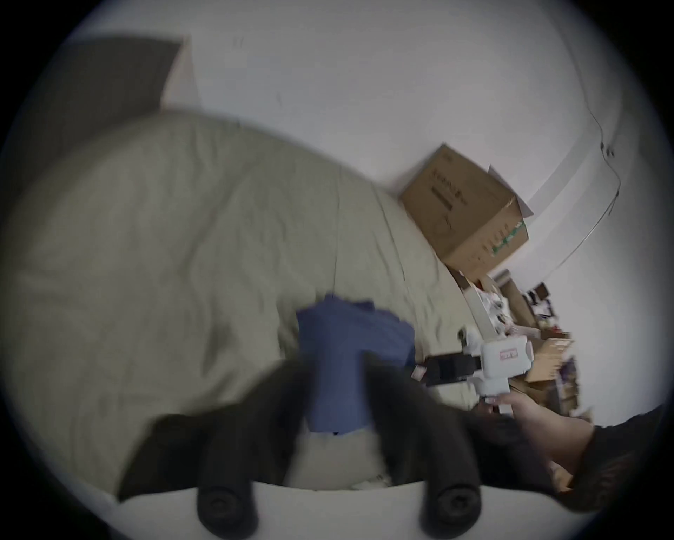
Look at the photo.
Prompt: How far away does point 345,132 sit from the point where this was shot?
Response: 867 mm.

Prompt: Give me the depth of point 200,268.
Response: 217 mm.

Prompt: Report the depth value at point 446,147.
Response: 957 mm.

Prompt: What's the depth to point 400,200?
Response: 1209 mm.

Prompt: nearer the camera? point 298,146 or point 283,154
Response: Point 283,154.

